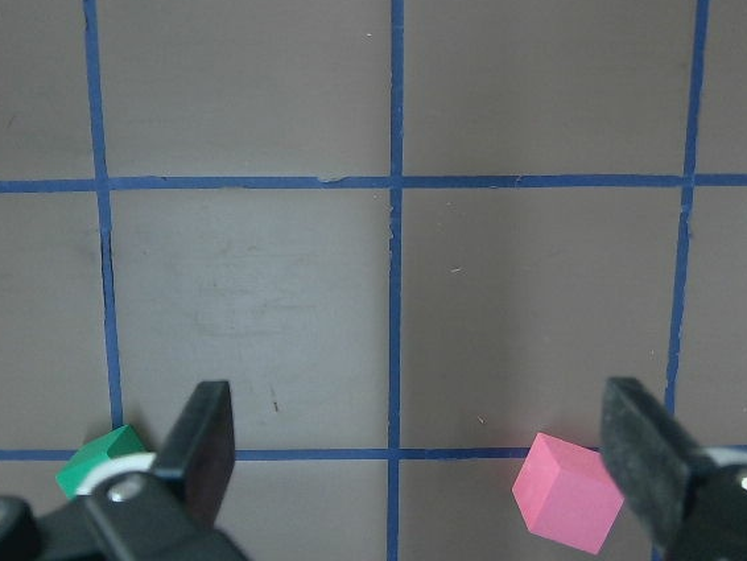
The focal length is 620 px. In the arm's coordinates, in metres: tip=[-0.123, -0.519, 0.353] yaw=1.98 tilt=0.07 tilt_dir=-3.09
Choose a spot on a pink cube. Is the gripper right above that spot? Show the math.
Pink cube: pixel (568, 498)
Spot straight below the gripper: (385, 231)
Error right in the image: about 0.136 m
Error up in the image: about -0.203 m
Image right, in the arm's axes = (cos(yaw), sin(yaw)) = (cos(1.98), sin(1.98)) = (-0.398, 0.917)
Image up, in the arm's axes = (-sin(yaw), cos(yaw)) = (-0.917, -0.398)
Move = error right * image right + error up * image up = 0.136 * (-0.398, 0.917) + (-0.203) * (-0.917, -0.398) = (0.132, 0.206) m
Target = tip + move = (-0.123, -0.519) + (0.132, 0.206) = (0.009, -0.313) m
Length of the move = sqrt(0.132^2 + 0.206^2) = 0.245 m
Lined up (within 0.02 m)? 0.245 >= 0.02, so no
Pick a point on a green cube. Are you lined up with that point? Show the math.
Green cube: pixel (119, 442)
Spot straight below the gripper: (385, 231)
Error right in the image: about -0.222 m
Error up in the image: about -0.168 m
Image right, in the arm's axes = (cos(yaw), sin(yaw)) = (cos(1.98), sin(1.98)) = (-0.398, 0.917)
Image up, in the arm's axes = (-sin(yaw), cos(yaw)) = (-0.917, -0.398)
Move = error right * image right + error up * image up = -0.222 * (-0.398, 0.917) + (-0.168) * (-0.917, -0.398) = (0.242, -0.137) m
Target = tip + move = (-0.123, -0.519) + (0.242, -0.137) = (0.119, -0.656) m
Length of the move = sqrt(0.242^2 + (-0.137)^2) = 0.278 m
Lined up (within 0.02 m)? 0.278 >= 0.02, so no
